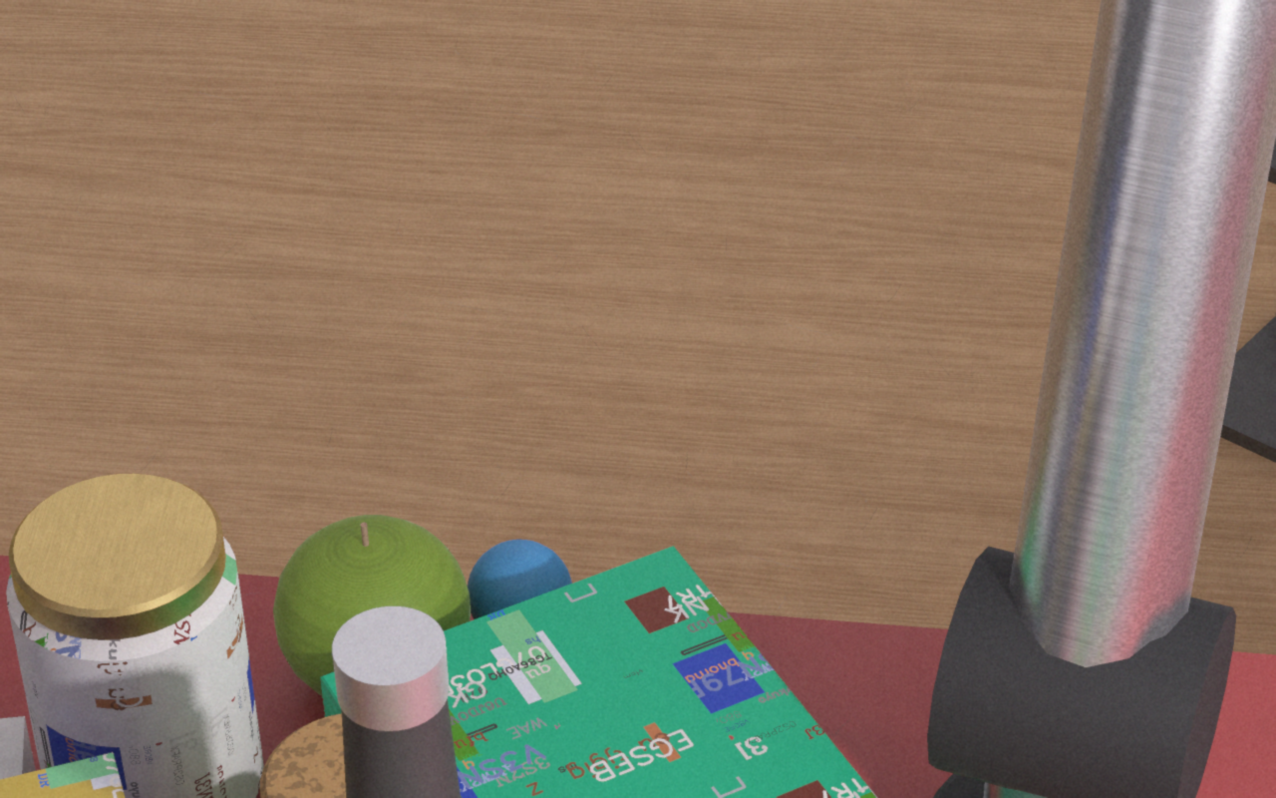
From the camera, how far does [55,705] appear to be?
111.5 cm

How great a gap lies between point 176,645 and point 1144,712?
340 mm

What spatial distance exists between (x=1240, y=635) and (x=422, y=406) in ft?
2.340

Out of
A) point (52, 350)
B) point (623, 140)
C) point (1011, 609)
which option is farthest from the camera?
point (623, 140)

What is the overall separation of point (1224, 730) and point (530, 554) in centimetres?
28.1

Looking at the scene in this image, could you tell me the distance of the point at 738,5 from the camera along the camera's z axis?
3.107 m

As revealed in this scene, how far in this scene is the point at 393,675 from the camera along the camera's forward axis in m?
0.809

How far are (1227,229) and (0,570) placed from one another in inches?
22.29

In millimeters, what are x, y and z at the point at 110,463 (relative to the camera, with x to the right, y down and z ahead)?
(-440, 54, 2578)

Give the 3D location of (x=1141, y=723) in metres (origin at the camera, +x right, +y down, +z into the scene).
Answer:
(0.167, 0.107, 1.023)

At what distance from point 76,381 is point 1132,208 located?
1811mm

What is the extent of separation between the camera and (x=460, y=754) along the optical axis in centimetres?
112.1

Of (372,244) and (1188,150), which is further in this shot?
(372,244)

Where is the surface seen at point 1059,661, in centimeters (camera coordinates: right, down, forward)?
(14.1, 8.8, 103.3)

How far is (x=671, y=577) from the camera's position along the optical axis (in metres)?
1.192

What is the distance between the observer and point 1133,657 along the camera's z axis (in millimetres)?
1029

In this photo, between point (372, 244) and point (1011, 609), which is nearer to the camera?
point (1011, 609)

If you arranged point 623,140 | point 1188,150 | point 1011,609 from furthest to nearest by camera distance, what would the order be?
point 623,140 → point 1011,609 → point 1188,150

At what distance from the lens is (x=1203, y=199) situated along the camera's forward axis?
3.156ft

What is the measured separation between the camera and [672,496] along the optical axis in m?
2.534

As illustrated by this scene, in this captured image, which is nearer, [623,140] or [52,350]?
[52,350]

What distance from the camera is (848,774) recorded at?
111.0cm

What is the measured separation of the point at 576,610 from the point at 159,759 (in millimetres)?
168
